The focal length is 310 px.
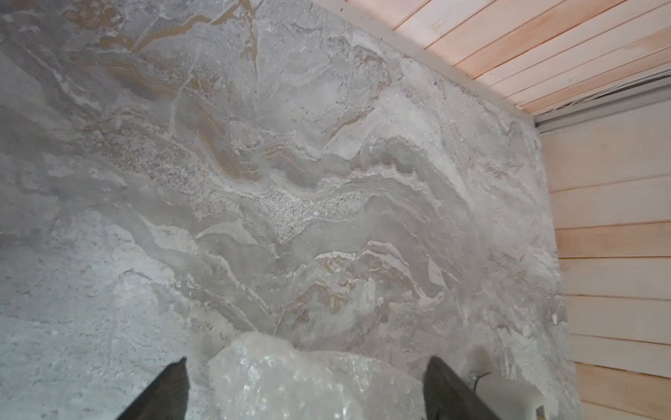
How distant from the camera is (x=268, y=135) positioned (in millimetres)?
203

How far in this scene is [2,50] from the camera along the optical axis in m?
0.12

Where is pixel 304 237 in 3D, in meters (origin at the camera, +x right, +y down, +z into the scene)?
(-0.023, 0.018, 0.215)

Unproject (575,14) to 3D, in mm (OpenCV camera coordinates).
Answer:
(266, -205, 365)

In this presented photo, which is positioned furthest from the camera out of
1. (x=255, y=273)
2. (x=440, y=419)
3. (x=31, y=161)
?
(x=255, y=273)

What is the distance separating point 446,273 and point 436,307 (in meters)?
0.04

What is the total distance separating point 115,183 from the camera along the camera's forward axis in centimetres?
14.0

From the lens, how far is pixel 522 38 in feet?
1.29

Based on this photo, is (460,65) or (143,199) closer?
(143,199)

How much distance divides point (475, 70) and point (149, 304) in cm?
46.9

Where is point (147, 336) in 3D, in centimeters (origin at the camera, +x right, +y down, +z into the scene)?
(-9.1, 5.7, 14.4)

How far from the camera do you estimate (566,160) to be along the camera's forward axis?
25.33 inches

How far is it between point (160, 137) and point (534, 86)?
1.834 feet

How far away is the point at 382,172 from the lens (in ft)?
0.93

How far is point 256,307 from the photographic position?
7.25 inches

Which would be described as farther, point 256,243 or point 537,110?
point 537,110

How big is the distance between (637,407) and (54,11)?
0.89 meters

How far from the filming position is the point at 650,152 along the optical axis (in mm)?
576

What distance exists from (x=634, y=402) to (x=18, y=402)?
2.736 feet

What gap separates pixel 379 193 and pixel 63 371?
0.23 meters

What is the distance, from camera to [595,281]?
629 millimetres

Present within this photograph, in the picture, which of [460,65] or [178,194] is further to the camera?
[460,65]

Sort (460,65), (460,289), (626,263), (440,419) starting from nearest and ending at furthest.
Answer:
(440,419) < (460,289) < (460,65) < (626,263)
